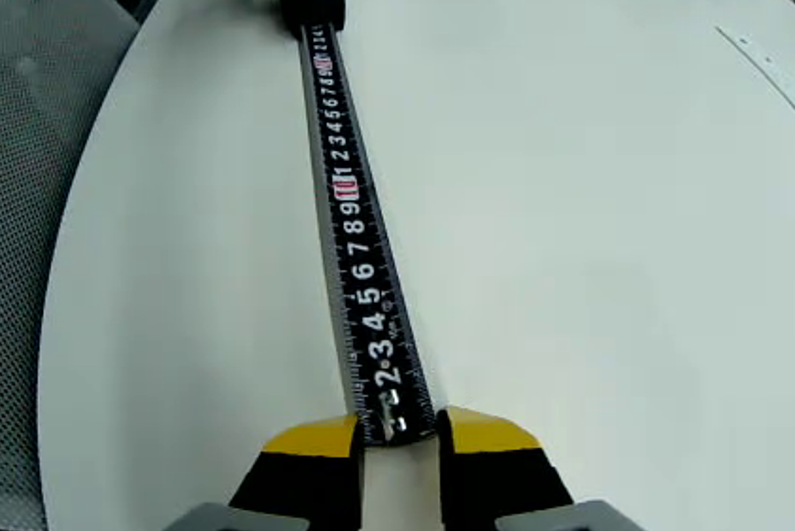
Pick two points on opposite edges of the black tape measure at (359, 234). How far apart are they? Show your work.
Physical span ≈ 2.5 cm
Endpoints: (324, 243), (384, 228)
Span in the image = √((384 - 324)² + (243 - 228)²) = 62 px
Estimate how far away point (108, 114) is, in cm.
23.7
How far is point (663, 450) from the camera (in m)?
0.109
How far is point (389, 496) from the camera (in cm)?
11.3
